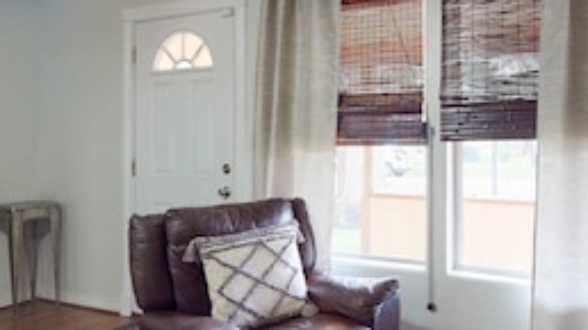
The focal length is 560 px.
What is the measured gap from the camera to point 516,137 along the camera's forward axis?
2487 millimetres

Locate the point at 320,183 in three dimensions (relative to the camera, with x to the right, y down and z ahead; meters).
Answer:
(0.17, 0.09, 3.03)

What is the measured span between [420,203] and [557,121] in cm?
89

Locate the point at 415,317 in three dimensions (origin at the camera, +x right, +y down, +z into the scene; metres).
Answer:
(0.66, 0.79, 2.88)

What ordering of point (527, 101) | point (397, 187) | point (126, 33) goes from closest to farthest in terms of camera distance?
1. point (527, 101)
2. point (397, 187)
3. point (126, 33)

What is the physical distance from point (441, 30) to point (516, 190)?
0.88 meters

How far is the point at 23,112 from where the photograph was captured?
4.56 m

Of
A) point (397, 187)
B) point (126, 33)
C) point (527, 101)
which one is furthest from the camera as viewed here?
point (126, 33)

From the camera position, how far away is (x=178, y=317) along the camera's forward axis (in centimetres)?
233

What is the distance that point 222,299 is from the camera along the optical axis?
244 centimetres

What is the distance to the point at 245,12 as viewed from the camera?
11.4ft

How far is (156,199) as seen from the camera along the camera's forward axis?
403cm

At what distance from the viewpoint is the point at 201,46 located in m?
3.72

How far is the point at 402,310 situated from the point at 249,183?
1.21 metres

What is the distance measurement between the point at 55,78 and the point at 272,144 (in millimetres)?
2169

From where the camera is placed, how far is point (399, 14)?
2.82 meters

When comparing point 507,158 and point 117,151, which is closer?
point 507,158

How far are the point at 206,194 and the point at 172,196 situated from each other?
0.30 meters

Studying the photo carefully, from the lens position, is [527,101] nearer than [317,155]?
Yes

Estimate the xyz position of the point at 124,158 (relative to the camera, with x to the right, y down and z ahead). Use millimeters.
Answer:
(-1102, -67, 4156)

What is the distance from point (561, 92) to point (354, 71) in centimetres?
114

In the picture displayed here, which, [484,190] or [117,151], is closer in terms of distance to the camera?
[484,190]

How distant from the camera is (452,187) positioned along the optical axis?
2731 mm
